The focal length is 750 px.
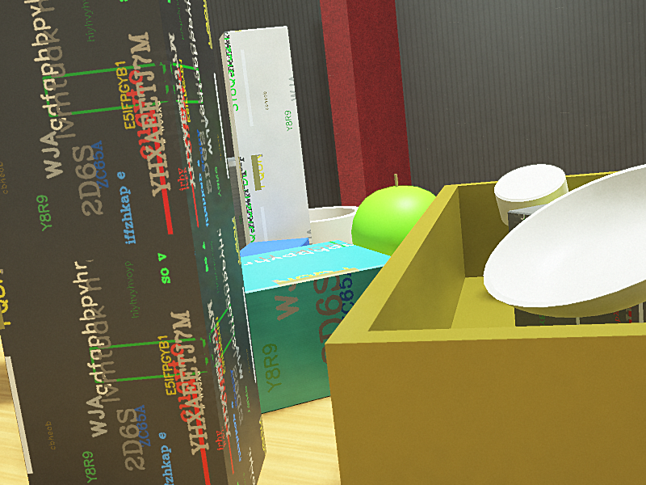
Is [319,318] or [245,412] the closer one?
[245,412]

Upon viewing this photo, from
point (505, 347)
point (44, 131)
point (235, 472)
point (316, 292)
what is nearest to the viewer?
point (505, 347)

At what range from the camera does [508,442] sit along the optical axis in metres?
0.214

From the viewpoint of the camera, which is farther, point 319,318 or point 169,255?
point 319,318

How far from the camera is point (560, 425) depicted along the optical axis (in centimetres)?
20.9

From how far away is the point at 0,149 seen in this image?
0.762ft

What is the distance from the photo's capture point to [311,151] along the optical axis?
9.486 feet

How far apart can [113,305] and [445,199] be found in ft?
1.011

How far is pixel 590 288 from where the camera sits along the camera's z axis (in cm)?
30.8

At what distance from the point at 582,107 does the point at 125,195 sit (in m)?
2.631

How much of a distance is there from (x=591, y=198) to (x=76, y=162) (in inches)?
9.19

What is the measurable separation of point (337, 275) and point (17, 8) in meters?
0.198

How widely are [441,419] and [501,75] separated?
8.569ft

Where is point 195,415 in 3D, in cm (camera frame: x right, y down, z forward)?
(-4.2, 5.7, 24.4)

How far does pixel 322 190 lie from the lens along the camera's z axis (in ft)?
9.551

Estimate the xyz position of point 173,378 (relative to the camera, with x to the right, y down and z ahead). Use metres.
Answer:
(-0.049, 0.044, 0.243)

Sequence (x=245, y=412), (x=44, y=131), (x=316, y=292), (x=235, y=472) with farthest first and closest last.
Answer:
1. (x=316, y=292)
2. (x=245, y=412)
3. (x=235, y=472)
4. (x=44, y=131)

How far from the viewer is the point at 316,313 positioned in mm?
371

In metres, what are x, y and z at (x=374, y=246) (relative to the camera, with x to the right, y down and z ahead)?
(0.040, 0.003, 0.583)

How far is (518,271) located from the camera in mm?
335

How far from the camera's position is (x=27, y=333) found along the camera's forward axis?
0.797 feet

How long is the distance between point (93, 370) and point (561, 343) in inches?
5.77
